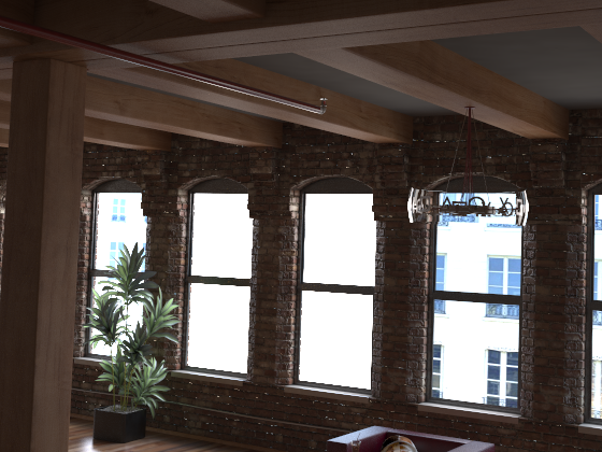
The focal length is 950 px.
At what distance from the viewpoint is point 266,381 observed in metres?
9.92

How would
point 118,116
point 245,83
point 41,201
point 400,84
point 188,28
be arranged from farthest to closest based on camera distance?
point 118,116 > point 245,83 > point 400,84 > point 41,201 > point 188,28

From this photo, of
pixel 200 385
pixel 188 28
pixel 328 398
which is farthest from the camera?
pixel 200 385

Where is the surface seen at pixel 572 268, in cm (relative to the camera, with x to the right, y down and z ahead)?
(235, 36, 840)

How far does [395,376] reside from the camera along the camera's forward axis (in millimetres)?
9192

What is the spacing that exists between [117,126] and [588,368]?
16.9ft

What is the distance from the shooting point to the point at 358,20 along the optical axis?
159 inches

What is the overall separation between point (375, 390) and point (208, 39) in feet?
18.3

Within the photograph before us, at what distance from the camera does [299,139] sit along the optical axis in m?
9.76

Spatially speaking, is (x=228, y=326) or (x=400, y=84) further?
(x=228, y=326)

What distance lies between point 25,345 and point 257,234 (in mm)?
5142

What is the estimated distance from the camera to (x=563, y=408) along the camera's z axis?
8.38 m

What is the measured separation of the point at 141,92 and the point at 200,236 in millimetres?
3009

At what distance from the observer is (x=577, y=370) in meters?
8.38

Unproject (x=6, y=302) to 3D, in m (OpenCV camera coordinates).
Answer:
(-1.60, 0.42, 5.14)

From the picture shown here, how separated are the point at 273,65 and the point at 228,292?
4.18 meters

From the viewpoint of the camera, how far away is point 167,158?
10.6m

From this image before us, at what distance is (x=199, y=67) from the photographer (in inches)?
244

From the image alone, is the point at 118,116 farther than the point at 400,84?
Yes

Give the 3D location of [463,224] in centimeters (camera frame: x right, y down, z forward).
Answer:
(118, -1, 702)

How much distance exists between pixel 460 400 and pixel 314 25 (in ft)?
18.6

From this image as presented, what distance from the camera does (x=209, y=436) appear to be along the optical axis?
10.3 meters

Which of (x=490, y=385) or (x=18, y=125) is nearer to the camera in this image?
(x=18, y=125)
